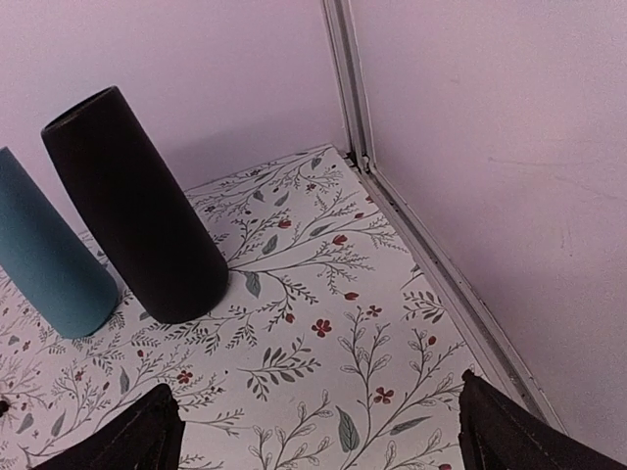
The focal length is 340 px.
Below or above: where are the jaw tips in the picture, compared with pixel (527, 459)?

Above.

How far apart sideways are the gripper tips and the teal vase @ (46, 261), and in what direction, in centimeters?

26 centimeters to the left.

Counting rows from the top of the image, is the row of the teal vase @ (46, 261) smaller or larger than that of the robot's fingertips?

Smaller.

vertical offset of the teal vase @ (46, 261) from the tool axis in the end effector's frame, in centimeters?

4 centimeters down.

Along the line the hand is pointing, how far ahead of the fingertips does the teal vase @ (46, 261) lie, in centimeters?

Approx. 15 centimeters.

